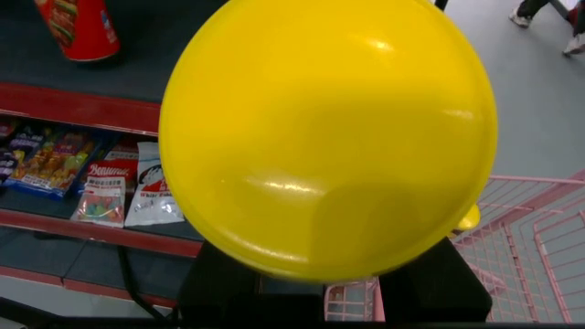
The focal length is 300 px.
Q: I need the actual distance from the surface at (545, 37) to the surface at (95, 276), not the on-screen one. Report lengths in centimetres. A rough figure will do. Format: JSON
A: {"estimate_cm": 332}
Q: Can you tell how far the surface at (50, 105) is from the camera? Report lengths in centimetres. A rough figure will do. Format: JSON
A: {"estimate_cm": 36}
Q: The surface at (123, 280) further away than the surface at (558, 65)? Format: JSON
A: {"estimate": false}
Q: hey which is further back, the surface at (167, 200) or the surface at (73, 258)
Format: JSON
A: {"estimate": "surface at (73, 258)"}
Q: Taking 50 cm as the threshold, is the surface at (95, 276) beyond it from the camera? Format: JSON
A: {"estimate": true}
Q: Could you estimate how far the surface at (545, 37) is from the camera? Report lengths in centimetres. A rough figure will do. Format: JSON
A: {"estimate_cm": 237}
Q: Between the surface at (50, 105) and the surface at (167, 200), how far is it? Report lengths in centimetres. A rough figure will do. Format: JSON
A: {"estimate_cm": 38}
